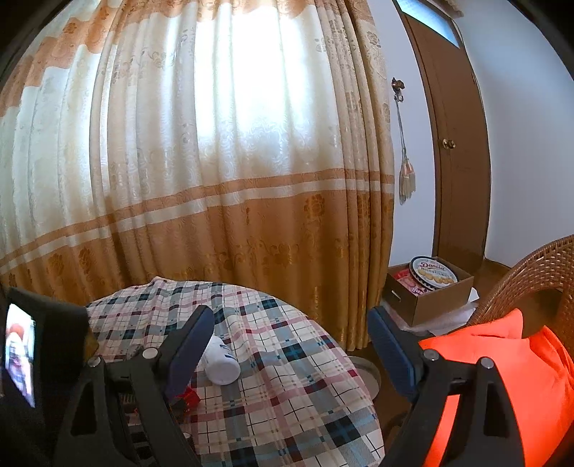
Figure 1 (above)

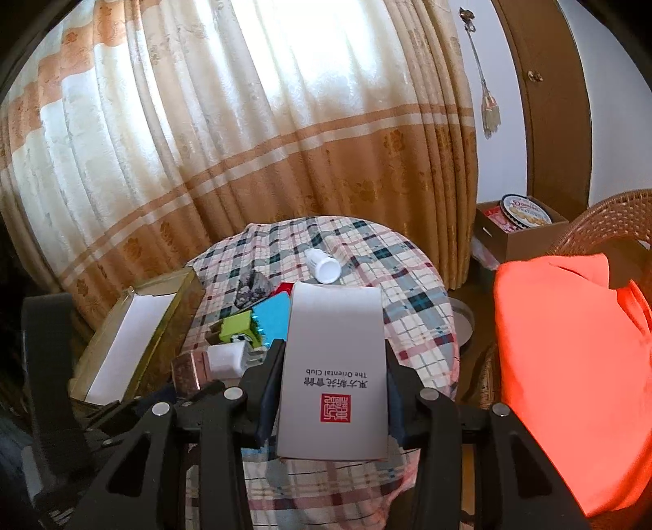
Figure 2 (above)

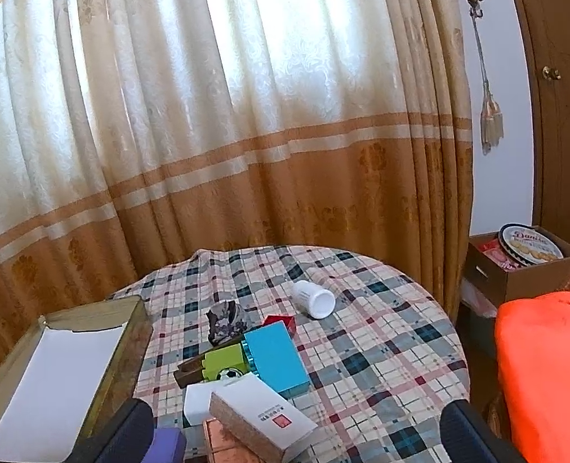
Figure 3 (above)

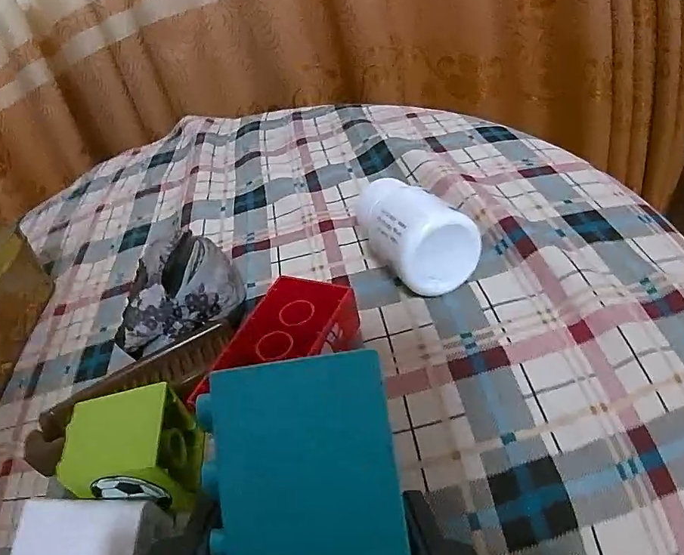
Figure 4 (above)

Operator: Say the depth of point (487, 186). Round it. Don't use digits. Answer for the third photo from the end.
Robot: eighty-eight centimetres
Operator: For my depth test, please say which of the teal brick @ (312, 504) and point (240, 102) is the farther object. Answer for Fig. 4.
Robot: point (240, 102)
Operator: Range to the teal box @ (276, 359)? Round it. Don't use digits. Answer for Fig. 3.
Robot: twenty-eight centimetres
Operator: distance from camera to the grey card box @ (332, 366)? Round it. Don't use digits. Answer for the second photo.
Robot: ten centimetres
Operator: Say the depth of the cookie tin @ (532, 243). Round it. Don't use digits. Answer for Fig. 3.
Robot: ninety-four centimetres
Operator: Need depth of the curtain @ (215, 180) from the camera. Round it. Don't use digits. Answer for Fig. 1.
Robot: fifty-six centimetres
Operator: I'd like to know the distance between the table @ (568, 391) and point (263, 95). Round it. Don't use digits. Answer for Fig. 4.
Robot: fifty centimetres
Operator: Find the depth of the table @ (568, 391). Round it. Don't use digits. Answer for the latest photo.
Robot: thirteen centimetres
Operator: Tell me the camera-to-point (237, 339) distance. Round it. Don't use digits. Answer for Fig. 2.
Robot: twenty-six centimetres
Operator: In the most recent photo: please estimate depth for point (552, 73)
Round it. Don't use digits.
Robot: sixty-one centimetres
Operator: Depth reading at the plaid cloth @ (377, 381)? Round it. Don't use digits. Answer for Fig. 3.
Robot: twenty-seven centimetres
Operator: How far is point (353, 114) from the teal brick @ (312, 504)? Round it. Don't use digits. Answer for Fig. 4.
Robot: thirty-one centimetres
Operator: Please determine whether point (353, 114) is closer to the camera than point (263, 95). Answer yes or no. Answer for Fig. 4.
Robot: yes
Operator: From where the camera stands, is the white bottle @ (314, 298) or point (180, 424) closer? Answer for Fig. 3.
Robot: point (180, 424)
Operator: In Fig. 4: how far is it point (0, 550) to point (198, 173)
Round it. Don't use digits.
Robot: twenty-six centimetres
